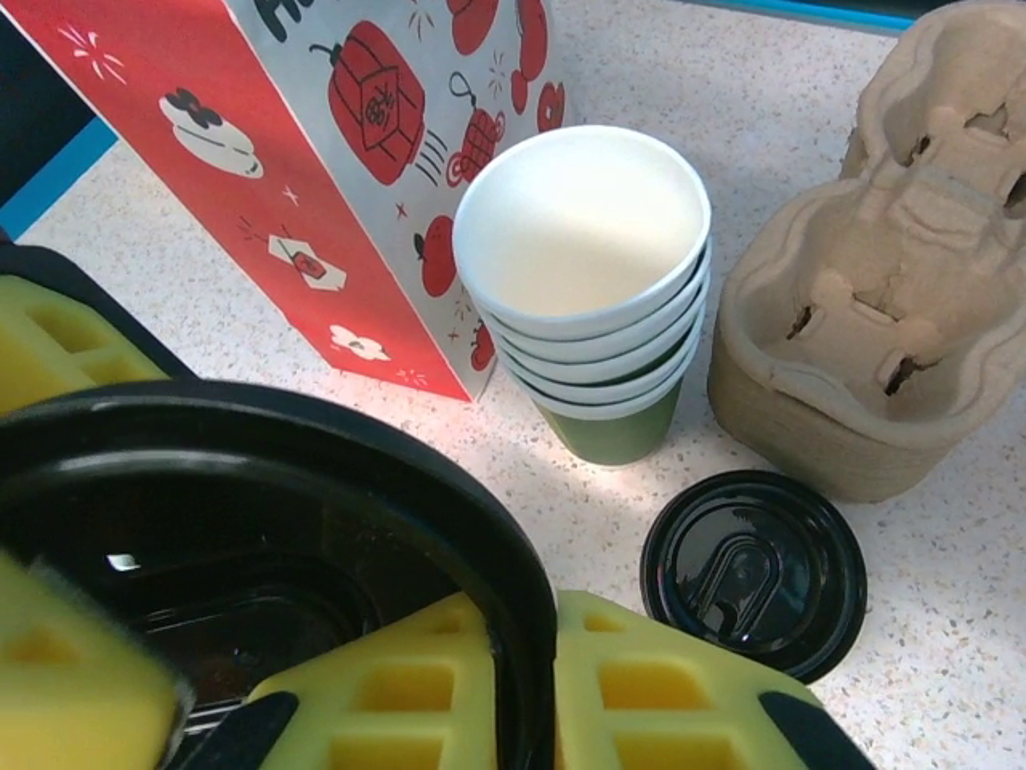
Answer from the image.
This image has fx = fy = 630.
Q1. How wide is the paper cup located at (582,228) where the fingers would close on it? I need it in cm. Reply in plain English.
A1. Measured across, the paper cup located at (582,228) comes to 8.6 cm.

Q2. distance camera the gift bag located at (323,129)
I need it in cm. Reply in plain English.
A2. The camera is separated from the gift bag located at (323,129) by 21.1 cm.

